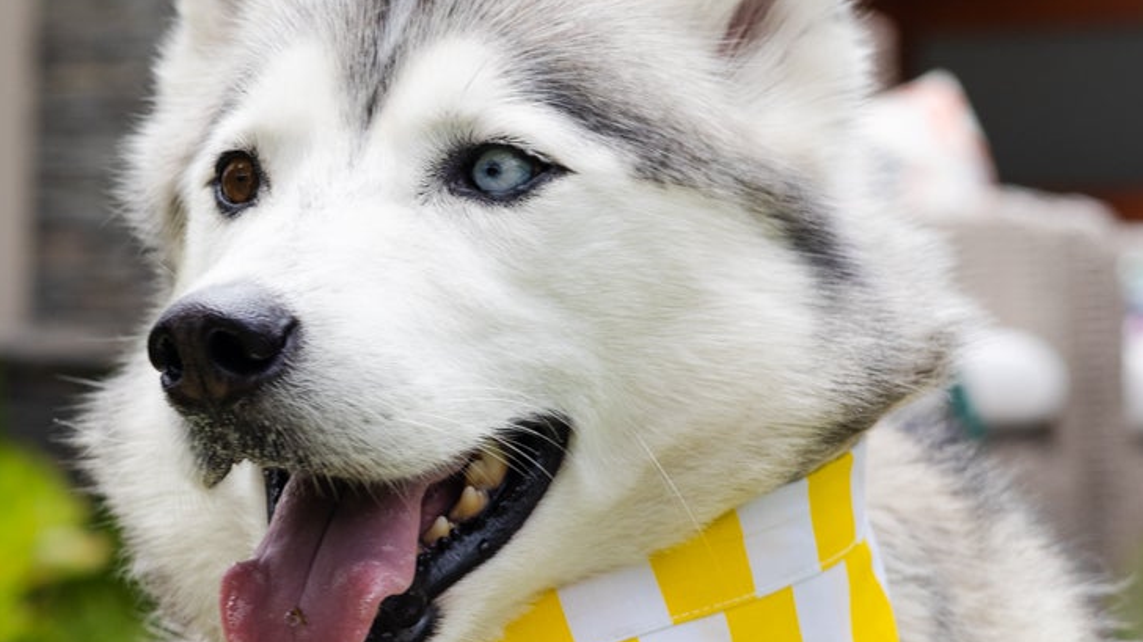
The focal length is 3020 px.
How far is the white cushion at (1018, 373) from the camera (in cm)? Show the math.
Edges: (954, 380), (1067, 380)
Physical size ≈ 22.8 cm
Apparent size = 1067 - 954 = 113 px
Depth = focal length * physical size / apparent size = 3020 * 22.8 / 113 = 609.3 cm
